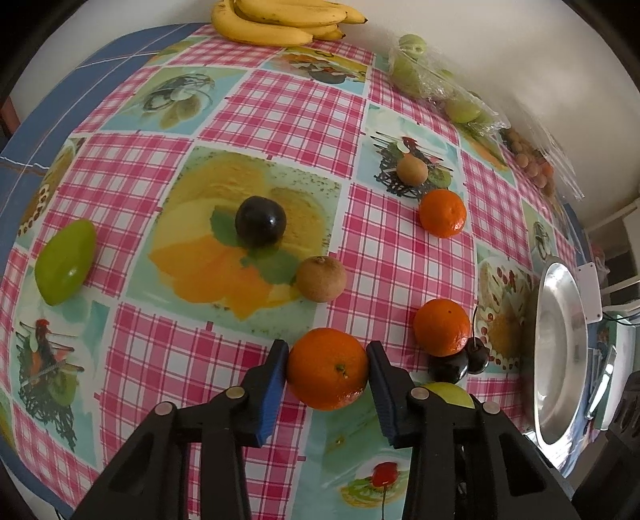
Operator: Please state where the dark plum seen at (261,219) is relative to the camera as three numbers (x, y, z) in inches, using axes x forward, y left, z up.
Robot: (4.7, 1.3, 1.3)
Operator: Along the camera axes (x forward, y left, z up), how far is the kiwi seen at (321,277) from the camera in each direction? Give signed values in inches.
Robot: (4.8, 0.1, 0.1)
